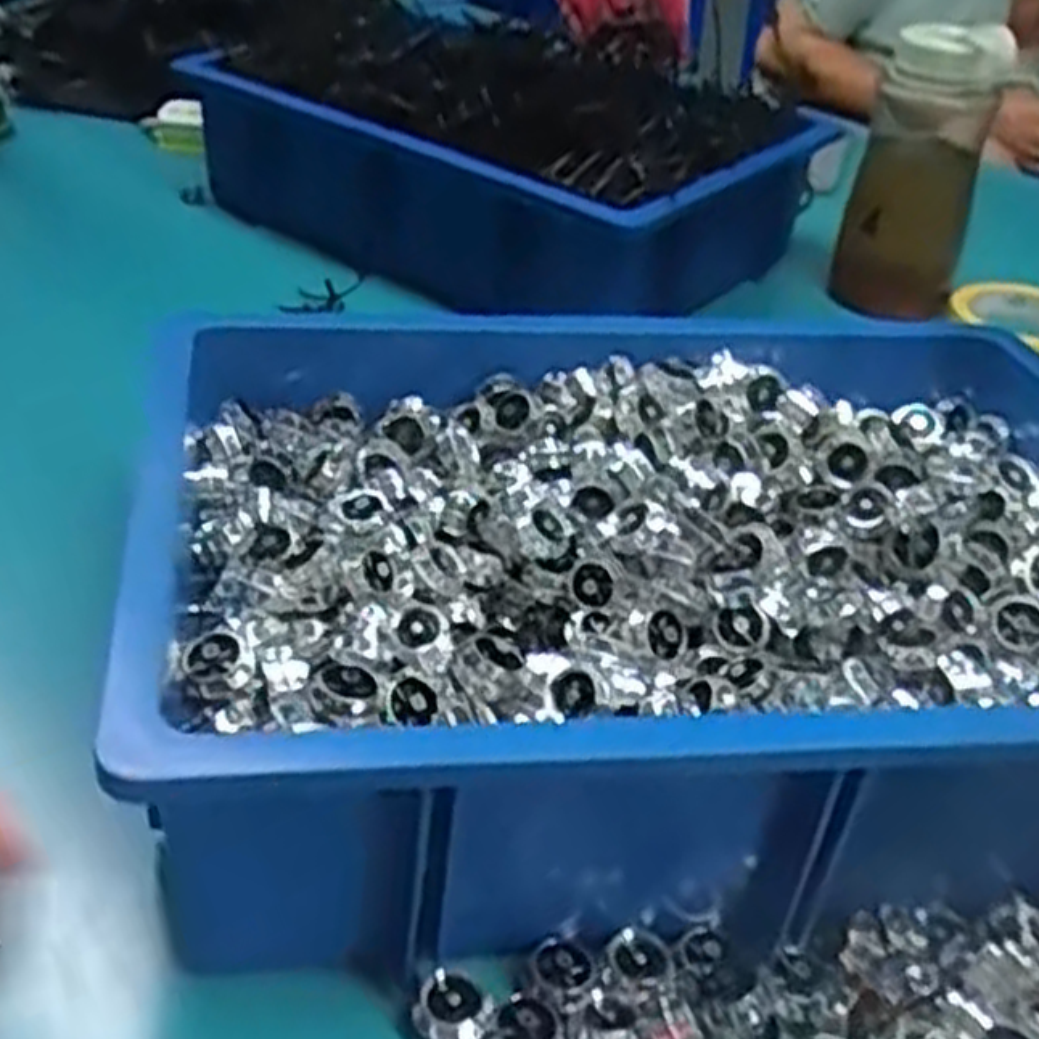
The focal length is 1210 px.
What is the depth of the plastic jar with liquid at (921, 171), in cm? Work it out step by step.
Edges: (964, 25), (878, 318)
Physical span ≈ 22.3 cm
Apparent span = √((964 - 878)² + (318 - 25)²) = 305 px
Depth = focal length · physical span / apparent span = 1210 · 22.3 / 305 = 88.5 cm
